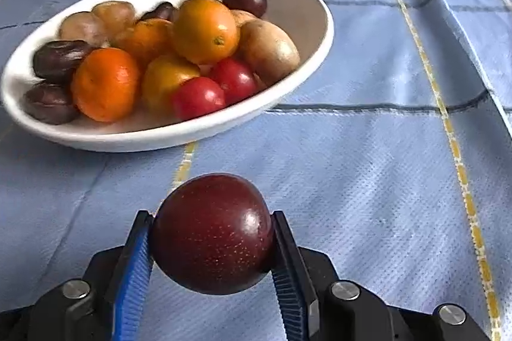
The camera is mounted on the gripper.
What's the actual width across the red tomato near (198, 97)? Answer: 2.8 cm
How far does the orange near (106, 81) sit from the red tomato near (198, 97)? Answer: 6.0 cm
Looking at this photo, what's the depth of the red tomato near (198, 97)? Answer: 18.7 cm
Of the orange near (106, 81) and the white plate near (297, 9), which sits deeper in the scene? Answer: The white plate
